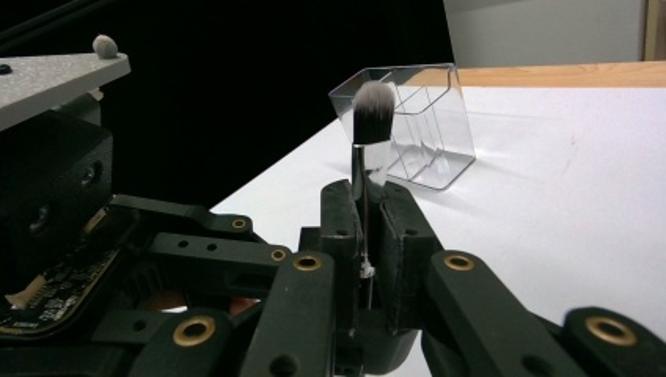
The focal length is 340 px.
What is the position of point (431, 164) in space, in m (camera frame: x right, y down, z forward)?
(0.091, -0.022, 0.314)

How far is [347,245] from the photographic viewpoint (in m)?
0.077

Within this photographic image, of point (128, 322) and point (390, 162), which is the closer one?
point (128, 322)

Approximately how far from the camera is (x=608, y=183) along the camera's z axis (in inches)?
10.06

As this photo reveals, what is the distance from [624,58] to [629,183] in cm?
130.7

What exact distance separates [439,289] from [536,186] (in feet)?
0.861

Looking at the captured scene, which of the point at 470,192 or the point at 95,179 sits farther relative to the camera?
the point at 470,192

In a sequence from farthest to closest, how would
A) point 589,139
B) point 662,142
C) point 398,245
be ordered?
1. point 589,139
2. point 662,142
3. point 398,245

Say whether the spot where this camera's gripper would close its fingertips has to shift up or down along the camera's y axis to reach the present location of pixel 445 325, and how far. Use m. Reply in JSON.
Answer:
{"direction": "down", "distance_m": 0.021}

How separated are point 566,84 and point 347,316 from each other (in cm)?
46.7

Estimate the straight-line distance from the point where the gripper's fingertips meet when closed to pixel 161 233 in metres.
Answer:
0.073

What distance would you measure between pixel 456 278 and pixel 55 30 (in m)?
0.977

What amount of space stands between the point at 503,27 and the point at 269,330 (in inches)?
65.03

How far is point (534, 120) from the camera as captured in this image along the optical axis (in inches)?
13.92

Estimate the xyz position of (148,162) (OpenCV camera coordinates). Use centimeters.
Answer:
(-48.2, -6.6, 89.0)

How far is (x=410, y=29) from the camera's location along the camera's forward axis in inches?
50.76

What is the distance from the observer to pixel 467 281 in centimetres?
6.5

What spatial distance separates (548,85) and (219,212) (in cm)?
46.7

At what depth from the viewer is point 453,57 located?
58.29 inches

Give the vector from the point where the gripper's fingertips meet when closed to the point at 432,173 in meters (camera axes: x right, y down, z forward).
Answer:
(0.085, -0.020, 0.209)

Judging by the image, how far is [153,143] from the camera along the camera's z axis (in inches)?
34.84

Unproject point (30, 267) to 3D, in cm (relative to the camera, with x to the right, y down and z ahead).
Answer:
(-8.4, 2.2, 9.4)

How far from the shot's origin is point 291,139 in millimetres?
1100

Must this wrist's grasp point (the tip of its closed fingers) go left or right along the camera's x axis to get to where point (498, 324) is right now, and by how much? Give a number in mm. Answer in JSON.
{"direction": "right", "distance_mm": 18}

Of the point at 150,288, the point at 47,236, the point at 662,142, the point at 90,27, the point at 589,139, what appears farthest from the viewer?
the point at 90,27

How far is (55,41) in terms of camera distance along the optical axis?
2.418 feet

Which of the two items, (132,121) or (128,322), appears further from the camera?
(132,121)
